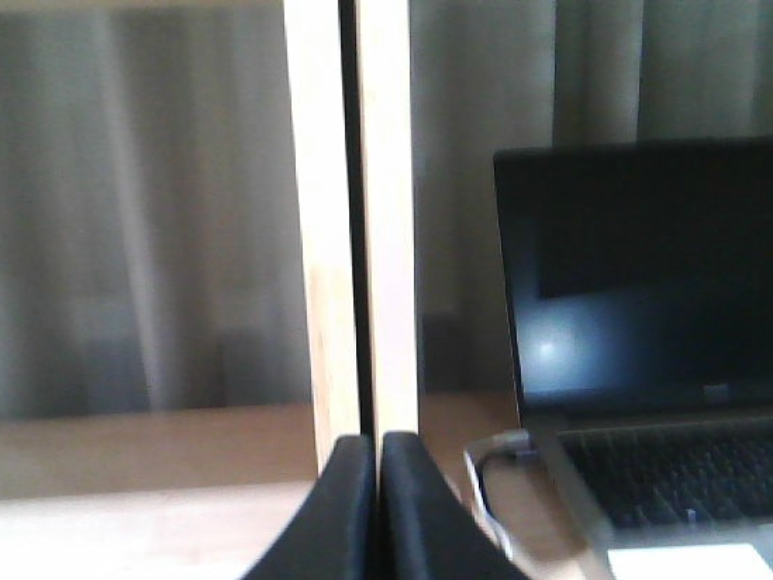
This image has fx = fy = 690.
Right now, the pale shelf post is 16.1 cm from the gripper tips.
